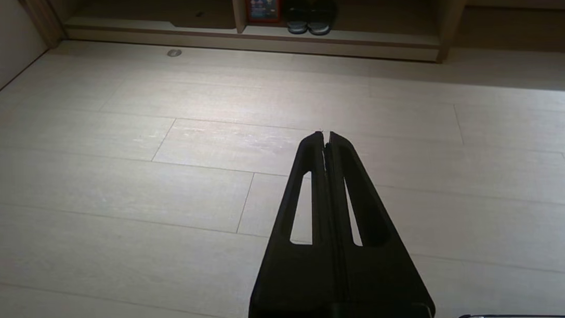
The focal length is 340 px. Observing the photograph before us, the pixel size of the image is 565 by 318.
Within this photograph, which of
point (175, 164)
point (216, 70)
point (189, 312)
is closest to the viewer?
point (189, 312)

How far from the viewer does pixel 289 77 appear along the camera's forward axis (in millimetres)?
1258

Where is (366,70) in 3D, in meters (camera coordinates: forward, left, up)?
(1.273, -0.323, 0.338)

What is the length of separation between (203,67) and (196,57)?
89mm

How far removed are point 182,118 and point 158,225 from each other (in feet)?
1.314

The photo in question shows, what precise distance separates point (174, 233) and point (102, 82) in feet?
2.506

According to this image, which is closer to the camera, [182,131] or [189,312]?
[189,312]

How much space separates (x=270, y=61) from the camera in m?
1.338

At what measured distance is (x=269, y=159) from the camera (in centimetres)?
98.8

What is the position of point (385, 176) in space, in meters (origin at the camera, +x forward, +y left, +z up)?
(0.928, -0.289, -0.049)

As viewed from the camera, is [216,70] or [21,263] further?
[216,70]

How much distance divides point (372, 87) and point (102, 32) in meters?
1.150

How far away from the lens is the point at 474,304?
2.267ft

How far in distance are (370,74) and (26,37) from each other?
1358mm

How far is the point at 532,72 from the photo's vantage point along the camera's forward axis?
1.226 m

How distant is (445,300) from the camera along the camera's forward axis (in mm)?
699

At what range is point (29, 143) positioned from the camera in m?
1.075

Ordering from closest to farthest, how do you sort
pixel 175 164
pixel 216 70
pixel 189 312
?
pixel 189 312 → pixel 175 164 → pixel 216 70

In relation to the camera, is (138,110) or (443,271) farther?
(138,110)

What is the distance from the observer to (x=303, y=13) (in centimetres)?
137.5

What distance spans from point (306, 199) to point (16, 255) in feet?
2.327

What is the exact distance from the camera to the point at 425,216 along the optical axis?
33.01 inches

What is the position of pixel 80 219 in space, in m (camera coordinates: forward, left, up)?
(0.878, 0.516, -0.154)
